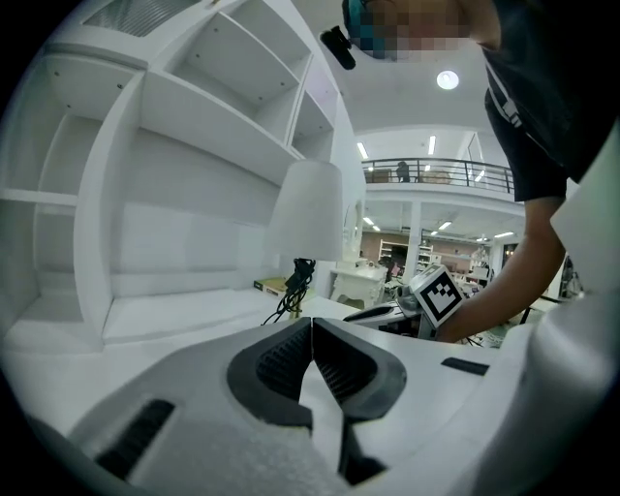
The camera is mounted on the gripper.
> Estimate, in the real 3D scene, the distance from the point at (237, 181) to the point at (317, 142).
44.6 centimetres
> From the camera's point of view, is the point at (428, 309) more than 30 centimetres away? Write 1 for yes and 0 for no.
0
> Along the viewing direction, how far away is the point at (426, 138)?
312.6 centimetres
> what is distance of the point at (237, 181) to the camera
52.4 centimetres
